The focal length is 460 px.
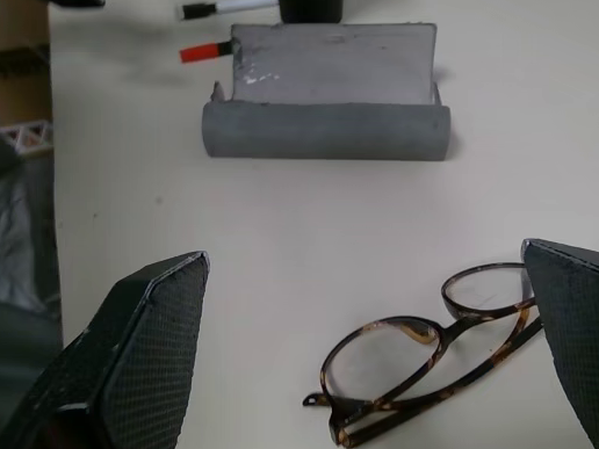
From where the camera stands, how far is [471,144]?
29.2cm

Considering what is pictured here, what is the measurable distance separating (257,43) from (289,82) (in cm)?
3.4

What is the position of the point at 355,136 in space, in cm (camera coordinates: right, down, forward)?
(3.4, -5.3, 27.4)

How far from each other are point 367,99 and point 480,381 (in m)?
0.22

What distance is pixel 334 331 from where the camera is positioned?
0.663 ft

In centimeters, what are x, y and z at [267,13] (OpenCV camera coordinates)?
(-3.1, -20.9, 45.7)

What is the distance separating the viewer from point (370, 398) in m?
0.18

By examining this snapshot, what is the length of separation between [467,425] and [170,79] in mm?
328

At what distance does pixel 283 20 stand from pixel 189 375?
0.42m

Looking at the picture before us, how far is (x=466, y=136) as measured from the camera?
298mm

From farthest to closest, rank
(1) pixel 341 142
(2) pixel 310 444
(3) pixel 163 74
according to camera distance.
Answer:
1. (3) pixel 163 74
2. (1) pixel 341 142
3. (2) pixel 310 444

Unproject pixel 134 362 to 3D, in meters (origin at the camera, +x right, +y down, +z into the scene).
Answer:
(-0.023, 0.019, 0.064)

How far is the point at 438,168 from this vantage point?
0.28 metres

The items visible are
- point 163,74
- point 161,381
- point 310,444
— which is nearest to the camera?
point 161,381

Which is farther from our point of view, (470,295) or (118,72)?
(118,72)

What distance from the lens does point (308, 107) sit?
0.935 feet

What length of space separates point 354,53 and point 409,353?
220 millimetres

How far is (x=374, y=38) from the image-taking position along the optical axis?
12.59 inches

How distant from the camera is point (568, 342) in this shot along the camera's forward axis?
0.266 feet

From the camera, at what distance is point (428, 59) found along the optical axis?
1.085 feet

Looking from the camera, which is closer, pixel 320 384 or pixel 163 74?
pixel 320 384
